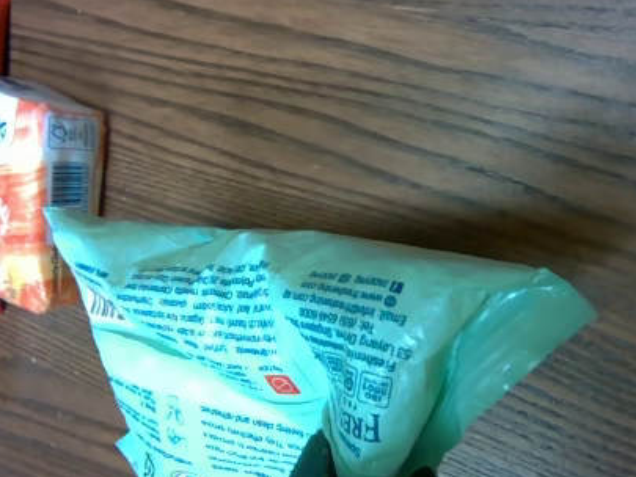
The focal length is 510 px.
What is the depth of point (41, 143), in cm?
16.4
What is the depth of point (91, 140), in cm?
17.7
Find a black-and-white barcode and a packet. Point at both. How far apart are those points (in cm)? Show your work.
Black-and-white barcode: at (68, 171), depth ≈ 17.3 cm
Packet: at (19, 137), depth ≈ 16.4 cm
Difference across the image ≈ 1.4 cm
Depth difference = 17.3 − 16.4 = 0.9 cm
Total distance = √(difference across the image² + depth difference²) = √(1.4² + 0.9²) = 1.7 cm
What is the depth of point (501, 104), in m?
0.13
